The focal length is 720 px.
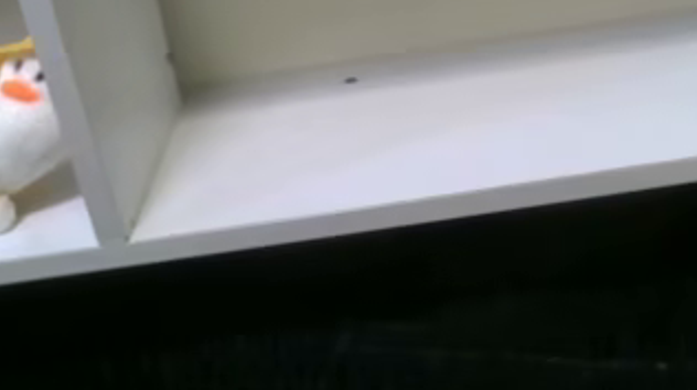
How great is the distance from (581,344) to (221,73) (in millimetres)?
281

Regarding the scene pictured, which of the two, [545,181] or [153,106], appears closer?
[545,181]

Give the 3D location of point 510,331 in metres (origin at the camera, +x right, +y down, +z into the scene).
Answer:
(0.080, 0.068, 0.363)

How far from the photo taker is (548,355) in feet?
1.131

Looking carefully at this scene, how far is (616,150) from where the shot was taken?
332 millimetres

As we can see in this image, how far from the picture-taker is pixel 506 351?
35.2 cm

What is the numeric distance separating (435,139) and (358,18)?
0.459ft

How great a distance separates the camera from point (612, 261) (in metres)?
0.395

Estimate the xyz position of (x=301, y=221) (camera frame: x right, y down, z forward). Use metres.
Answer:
(-0.021, 0.011, 0.318)

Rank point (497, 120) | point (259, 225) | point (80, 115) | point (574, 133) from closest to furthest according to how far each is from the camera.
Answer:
1. point (80, 115)
2. point (259, 225)
3. point (574, 133)
4. point (497, 120)

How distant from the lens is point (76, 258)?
32.2 centimetres

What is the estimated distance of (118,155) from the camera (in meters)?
0.324

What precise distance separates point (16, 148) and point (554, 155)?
0.825 feet

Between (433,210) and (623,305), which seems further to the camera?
(623,305)

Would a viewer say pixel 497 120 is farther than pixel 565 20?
No

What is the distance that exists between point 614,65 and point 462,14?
10.5 centimetres

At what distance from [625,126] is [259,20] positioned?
23.6 centimetres

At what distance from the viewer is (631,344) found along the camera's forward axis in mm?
342

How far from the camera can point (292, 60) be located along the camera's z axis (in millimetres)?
481

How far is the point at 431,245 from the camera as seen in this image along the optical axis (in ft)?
1.413

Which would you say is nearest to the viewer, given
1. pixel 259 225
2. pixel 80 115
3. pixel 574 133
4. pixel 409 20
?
pixel 80 115

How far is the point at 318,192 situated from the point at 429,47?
19.4cm

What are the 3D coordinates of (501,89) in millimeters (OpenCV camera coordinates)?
(87, -61, 414)
